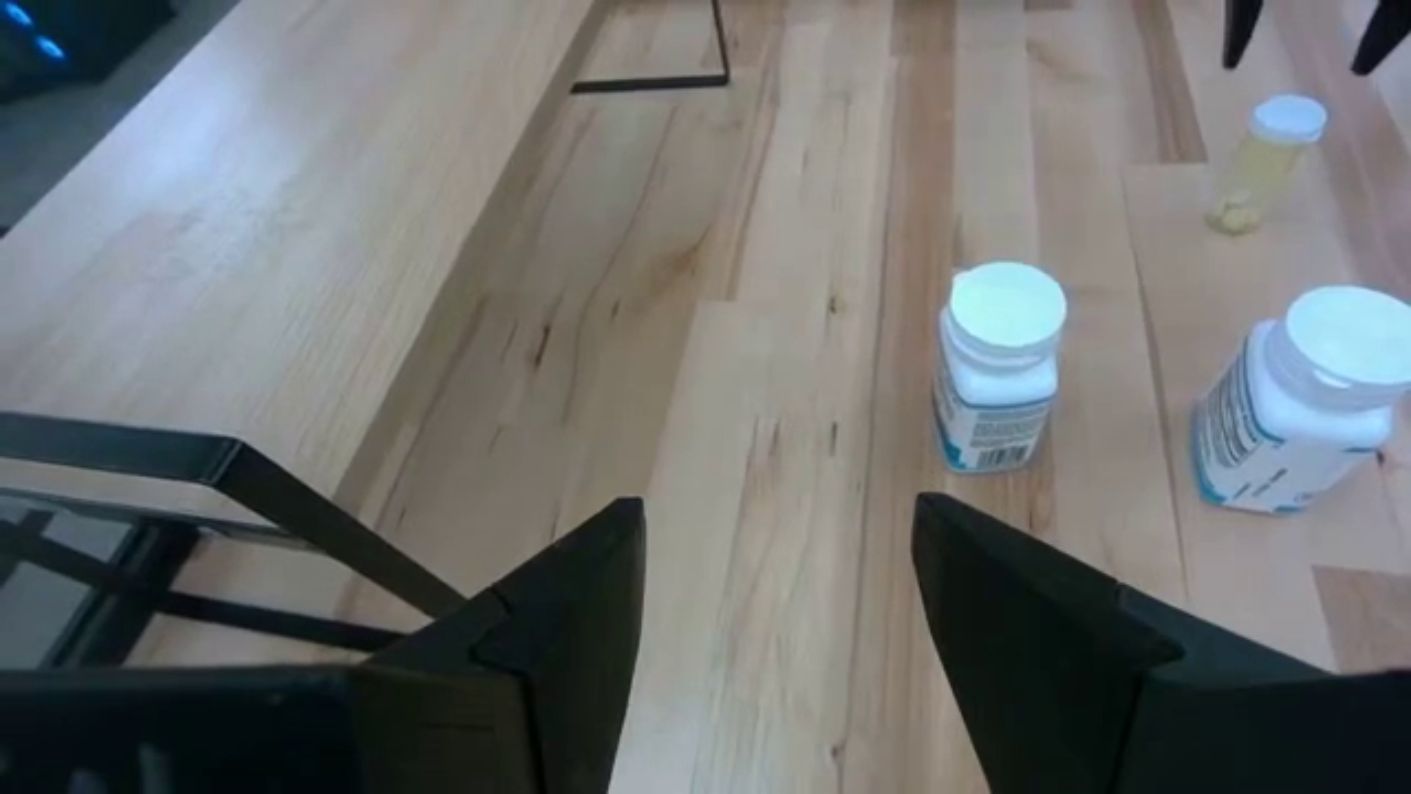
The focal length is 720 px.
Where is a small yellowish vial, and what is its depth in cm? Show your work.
Location: (1290, 117)
Edge pixels: (1233, 233), (1300, 99)
Size in the image = sqrt((1300 - 1233)**2 + (233 - 99)**2) = 150 px
Physical size ~ 6.5 cm
Distance = focal length * physical size / size in the image = 720 * 6.5 / 150 = 31.2 cm
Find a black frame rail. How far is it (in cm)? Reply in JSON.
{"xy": [173, 455], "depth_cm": 14.8}
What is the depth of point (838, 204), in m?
0.407
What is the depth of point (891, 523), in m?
0.299
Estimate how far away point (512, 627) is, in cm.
6.5
